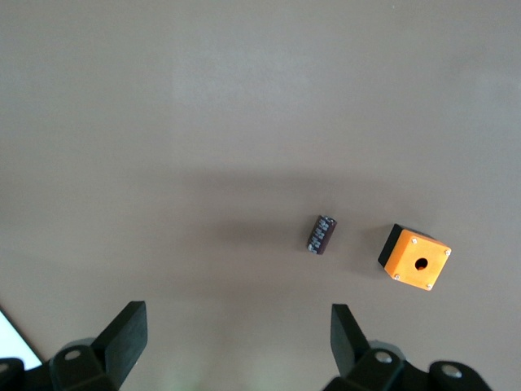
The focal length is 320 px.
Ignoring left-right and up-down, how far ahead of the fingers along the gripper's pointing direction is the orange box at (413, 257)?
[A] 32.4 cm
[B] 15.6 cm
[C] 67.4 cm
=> A
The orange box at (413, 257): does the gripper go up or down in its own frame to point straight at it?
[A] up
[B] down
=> B
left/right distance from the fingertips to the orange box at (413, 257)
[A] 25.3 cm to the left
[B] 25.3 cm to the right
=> B
